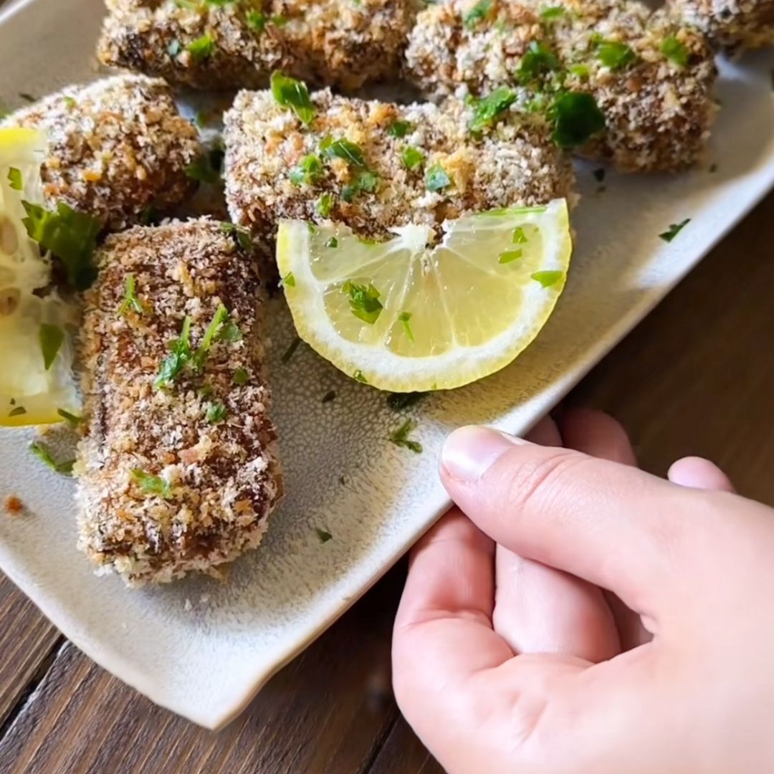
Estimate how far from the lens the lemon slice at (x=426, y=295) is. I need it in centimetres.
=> 28.0
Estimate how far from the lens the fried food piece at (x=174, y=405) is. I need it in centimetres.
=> 26.7
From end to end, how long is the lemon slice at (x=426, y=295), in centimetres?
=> 5.7
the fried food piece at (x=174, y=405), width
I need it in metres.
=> 0.036
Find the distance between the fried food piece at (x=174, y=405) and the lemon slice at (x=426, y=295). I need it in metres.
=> 0.056
